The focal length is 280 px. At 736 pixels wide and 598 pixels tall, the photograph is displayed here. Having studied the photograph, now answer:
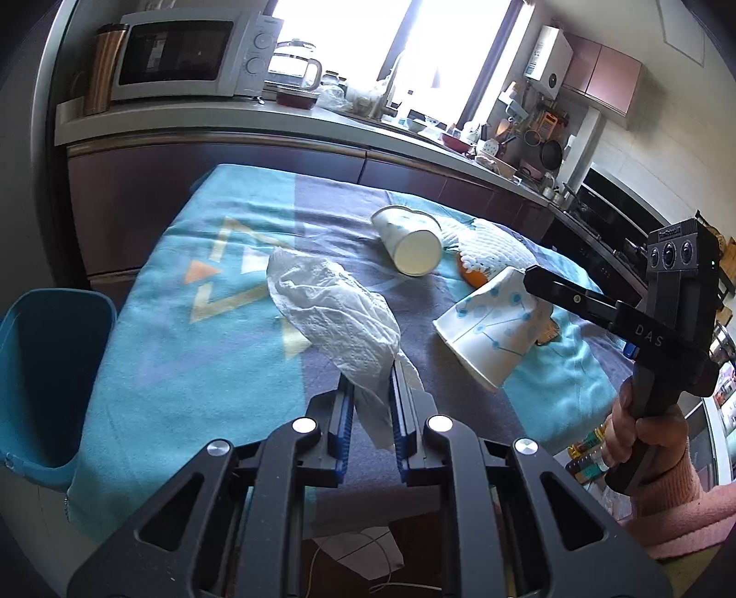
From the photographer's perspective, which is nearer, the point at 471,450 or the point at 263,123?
the point at 471,450

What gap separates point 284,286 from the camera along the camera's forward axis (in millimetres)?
120

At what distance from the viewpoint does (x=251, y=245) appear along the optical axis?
0.240 m

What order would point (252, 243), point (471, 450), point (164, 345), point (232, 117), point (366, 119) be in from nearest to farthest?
point (471, 450)
point (164, 345)
point (252, 243)
point (232, 117)
point (366, 119)

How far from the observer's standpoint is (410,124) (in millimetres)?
1215

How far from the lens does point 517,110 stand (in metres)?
1.362

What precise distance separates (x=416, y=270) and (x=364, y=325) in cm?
19.0

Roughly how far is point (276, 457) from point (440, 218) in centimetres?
42.4

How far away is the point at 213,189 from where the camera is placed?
293mm

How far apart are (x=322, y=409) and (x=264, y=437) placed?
0.213 feet

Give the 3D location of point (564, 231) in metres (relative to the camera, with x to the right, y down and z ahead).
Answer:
(1.181, -0.408, 1.395)

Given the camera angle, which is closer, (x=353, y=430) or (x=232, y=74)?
(x=353, y=430)

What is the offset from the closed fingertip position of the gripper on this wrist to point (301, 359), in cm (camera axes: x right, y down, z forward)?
(-4.3, 0.3, 4.2)

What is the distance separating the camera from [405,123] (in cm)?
120.7

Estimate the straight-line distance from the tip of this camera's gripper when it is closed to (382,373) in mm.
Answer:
28

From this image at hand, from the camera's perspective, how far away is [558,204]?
1.621 m

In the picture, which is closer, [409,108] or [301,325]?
[301,325]

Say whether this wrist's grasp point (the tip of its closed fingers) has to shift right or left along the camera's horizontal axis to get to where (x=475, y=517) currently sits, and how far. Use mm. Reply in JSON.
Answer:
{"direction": "right", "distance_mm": 23}

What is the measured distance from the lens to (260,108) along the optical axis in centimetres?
46.6

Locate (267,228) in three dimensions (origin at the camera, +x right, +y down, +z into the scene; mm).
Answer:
(-103, -70, 267)

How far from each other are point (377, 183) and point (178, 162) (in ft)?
1.654

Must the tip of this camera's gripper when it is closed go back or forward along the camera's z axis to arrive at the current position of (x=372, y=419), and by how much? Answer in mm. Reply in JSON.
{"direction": "back", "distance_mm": 25}

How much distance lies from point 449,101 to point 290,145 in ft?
4.602

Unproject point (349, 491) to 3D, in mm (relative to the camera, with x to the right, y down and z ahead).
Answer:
(-11, 98, 119)

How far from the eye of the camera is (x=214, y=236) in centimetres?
22.9

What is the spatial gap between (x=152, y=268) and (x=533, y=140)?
2.347 metres

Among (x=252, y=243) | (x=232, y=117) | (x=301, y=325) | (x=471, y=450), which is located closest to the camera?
(x=471, y=450)
